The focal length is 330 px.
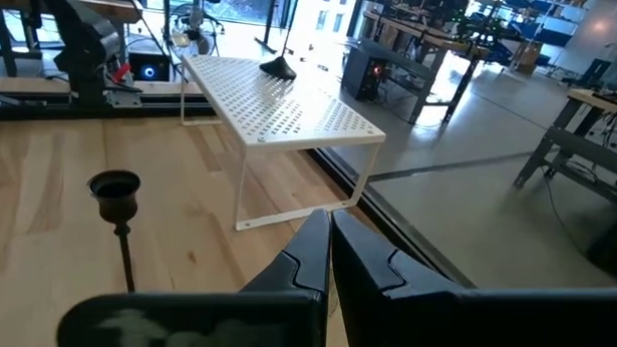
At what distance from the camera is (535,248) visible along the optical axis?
2.035 metres

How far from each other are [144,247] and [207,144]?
0.258m

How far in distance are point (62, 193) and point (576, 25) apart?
5.891m

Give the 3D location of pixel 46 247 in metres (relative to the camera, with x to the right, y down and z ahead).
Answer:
(-0.288, 0.081, 0.353)

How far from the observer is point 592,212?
101.62 inches

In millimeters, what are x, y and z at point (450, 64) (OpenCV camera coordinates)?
(1611, -1232, 3686)

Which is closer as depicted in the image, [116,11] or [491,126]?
[116,11]

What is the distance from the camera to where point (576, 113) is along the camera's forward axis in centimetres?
258.3

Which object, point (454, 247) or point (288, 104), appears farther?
point (454, 247)

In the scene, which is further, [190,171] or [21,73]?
[21,73]

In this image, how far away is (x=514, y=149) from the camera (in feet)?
11.109

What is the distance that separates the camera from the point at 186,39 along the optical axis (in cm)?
322.5

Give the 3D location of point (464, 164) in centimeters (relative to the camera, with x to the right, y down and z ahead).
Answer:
(134.5, -7.5, 283.1)

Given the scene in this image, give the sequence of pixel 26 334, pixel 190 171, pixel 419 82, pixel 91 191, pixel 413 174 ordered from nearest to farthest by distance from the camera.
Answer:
pixel 91 191, pixel 26 334, pixel 190 171, pixel 413 174, pixel 419 82

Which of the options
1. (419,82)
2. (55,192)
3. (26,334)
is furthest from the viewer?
(419,82)

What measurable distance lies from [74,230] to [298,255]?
1.360 feet

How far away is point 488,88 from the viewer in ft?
16.253

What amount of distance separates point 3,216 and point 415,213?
200.6 cm

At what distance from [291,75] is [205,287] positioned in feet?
1.318

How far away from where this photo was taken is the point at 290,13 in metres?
4.313

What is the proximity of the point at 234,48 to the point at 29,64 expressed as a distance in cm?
190.7

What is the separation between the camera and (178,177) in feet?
1.656

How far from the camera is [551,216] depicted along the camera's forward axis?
241.2 cm
